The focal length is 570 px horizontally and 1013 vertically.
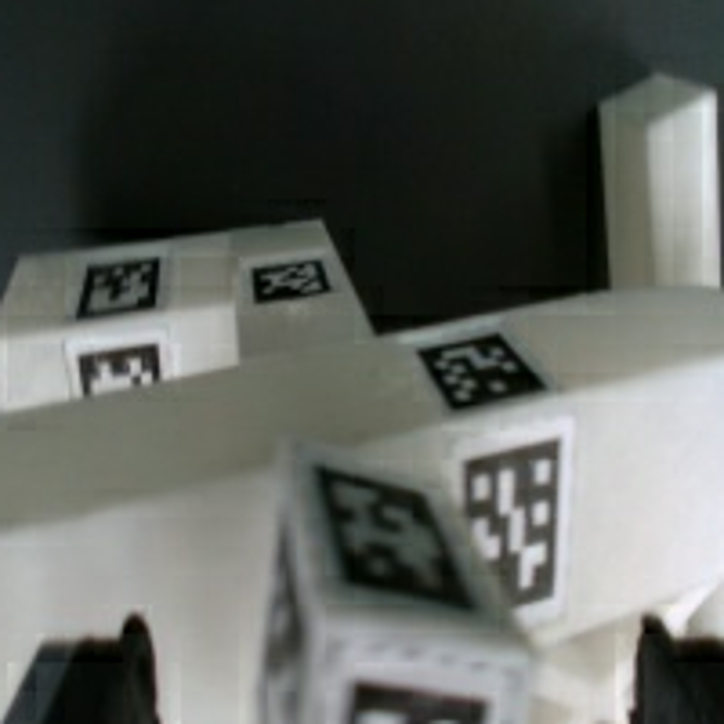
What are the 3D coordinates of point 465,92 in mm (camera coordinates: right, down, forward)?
(33, -48, 182)

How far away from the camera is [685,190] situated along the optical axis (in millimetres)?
172

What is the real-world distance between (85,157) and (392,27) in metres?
0.097

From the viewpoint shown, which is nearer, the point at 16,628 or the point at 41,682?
the point at 41,682

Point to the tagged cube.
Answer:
[414,613]

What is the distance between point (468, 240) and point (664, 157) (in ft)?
0.193

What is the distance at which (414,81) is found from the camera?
0.590 feet

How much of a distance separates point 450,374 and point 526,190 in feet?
0.283

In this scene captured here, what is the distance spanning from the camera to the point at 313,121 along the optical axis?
18.0cm

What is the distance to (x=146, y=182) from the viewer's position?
0.179 meters

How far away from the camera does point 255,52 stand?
0.573ft

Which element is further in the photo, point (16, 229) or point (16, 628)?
point (16, 229)

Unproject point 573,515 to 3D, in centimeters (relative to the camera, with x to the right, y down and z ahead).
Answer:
(4.4, 1.8, 12.0)

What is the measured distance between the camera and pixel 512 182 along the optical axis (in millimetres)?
189

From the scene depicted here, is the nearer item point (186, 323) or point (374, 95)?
point (186, 323)

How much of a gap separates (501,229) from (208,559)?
125mm

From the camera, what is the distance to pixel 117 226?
0.181 m

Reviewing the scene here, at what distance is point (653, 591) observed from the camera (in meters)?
0.130
